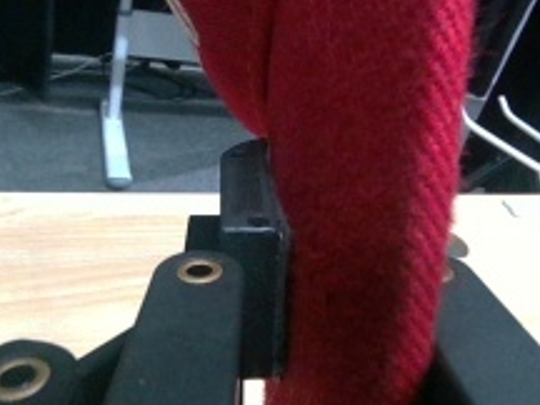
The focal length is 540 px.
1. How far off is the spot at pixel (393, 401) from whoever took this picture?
2.7 inches.
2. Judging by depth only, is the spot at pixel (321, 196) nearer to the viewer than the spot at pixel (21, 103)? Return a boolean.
True
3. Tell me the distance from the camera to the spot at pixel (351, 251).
2.8 inches.
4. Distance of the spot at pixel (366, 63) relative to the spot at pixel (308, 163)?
0.7 inches.
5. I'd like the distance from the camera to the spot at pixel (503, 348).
2.6 inches.
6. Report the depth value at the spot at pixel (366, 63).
2.5 inches.
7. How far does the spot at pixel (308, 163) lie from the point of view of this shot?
3.0 inches.
